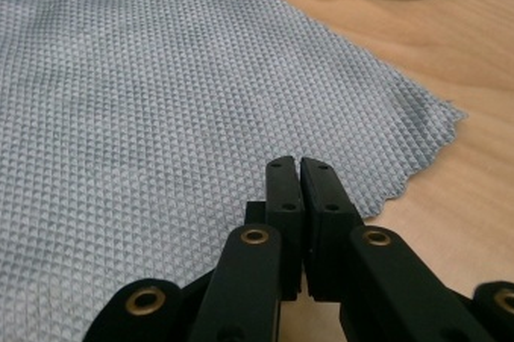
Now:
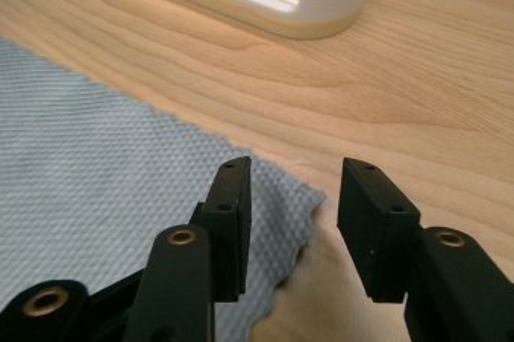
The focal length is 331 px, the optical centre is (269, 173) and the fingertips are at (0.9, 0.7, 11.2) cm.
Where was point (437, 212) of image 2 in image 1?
out of view
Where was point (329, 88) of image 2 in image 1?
[416, 47]
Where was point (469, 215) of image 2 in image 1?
out of view
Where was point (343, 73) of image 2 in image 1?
[430, 35]
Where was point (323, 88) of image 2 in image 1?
[410, 47]
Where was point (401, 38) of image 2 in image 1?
[490, 9]
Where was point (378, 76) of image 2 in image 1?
[465, 42]
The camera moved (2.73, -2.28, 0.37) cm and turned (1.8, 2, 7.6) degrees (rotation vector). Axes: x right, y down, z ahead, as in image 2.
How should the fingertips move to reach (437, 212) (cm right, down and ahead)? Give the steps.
Same point in image 1: out of view, so can't triangulate
Depth by eye ≈ 12.2 cm
Right of the camera = (x − centre x) × depth ÷ focal length = (437 − 269) × 12.2 ÷ 331 = 6.2 cm
Down from the camera = (y − centre y) × depth ÷ focal length = (212 − 173) × 12.2 ÷ 331 = 1.4 cm
From the fingertips = (right, down, depth) − fingertips = (6.2, 1.4, 12.2) − (0.9, 0.7, 11.2) = (5.3, 0.7, 1.0) cm
Is that point where the fingertips would close? no
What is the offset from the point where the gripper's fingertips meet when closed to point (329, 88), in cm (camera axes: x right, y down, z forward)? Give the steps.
Same point in image 1: (416, 47)
Lens distortion: small
With the camera's turn undone = (416, 47) rotated by (-1.8, -2, -7.6) degrees = (384, 43)
Disparity in x = 384 − 329 = 55 px
Pixels from centre = 384 − 269 = 115 px
Depth = (focal length × move right − pixels from centre × move ahead) ÷ disparity = (331 × 2.73 − 115 × 0.37) ÷ 55 = (903.63 − 42.55) ÷ 55 = 861.08 ÷ 55 = 15.7 cm
Right of the camera = (x − centre x) × depth ÷ focal length = (329 − 269) × 15.7 ÷ 331 = 2.8 cm
Down from the camera = (y − centre y) × depth ÷ focal length = (88 − 173) × 15.7 ÷ 331 = -4.0 cm
From the fingertips = (right, down, depth) − fingertips = (2.8, -4.0, 15.7) − (0.9, 0.7, 11.2) = (1.9, -4.7, 4.5) cm
Is that point where the fingertips would close? no
